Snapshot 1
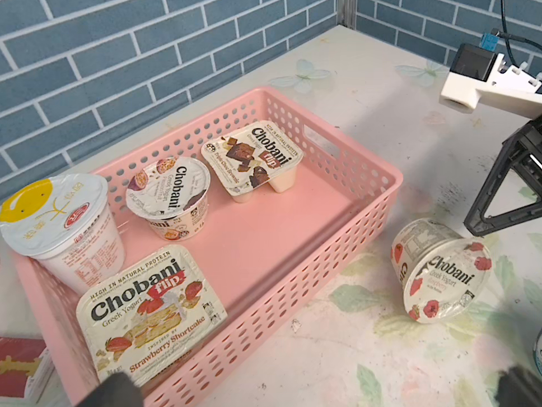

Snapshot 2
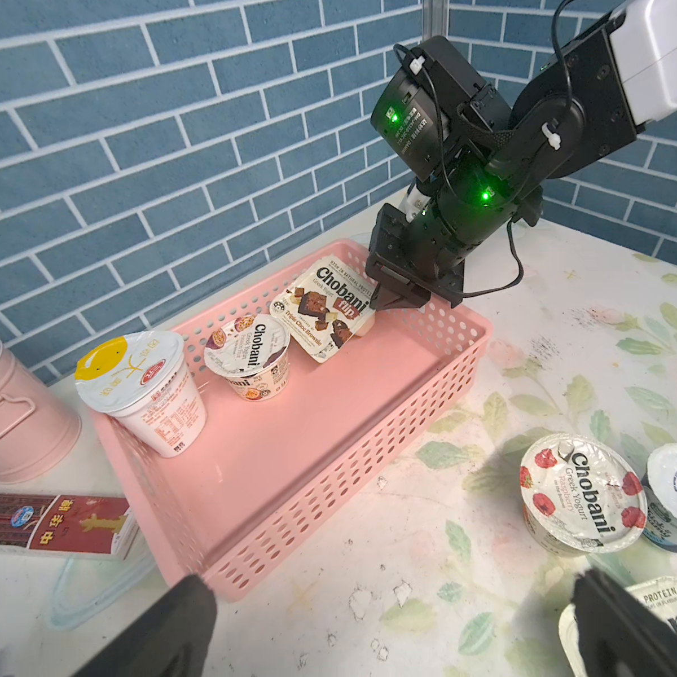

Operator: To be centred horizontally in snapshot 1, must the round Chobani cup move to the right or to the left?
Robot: left
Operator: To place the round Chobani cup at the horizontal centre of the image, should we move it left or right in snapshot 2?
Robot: left
